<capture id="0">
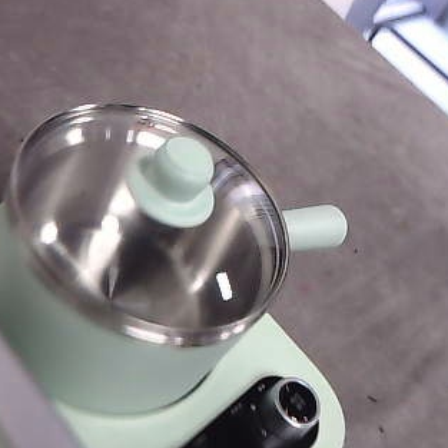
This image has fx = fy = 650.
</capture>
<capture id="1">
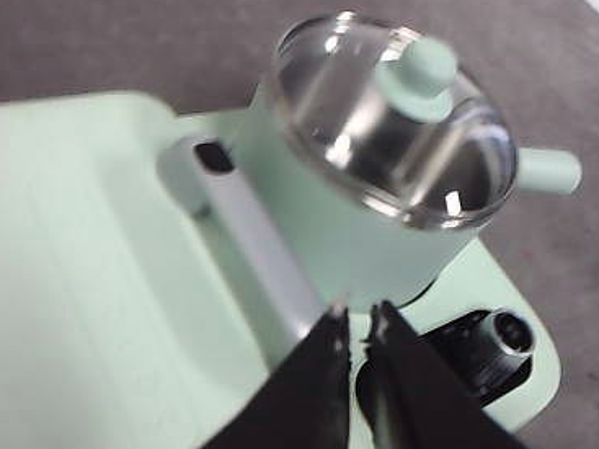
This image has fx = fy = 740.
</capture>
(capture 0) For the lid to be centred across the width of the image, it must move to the right.
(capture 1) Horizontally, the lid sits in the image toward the right.
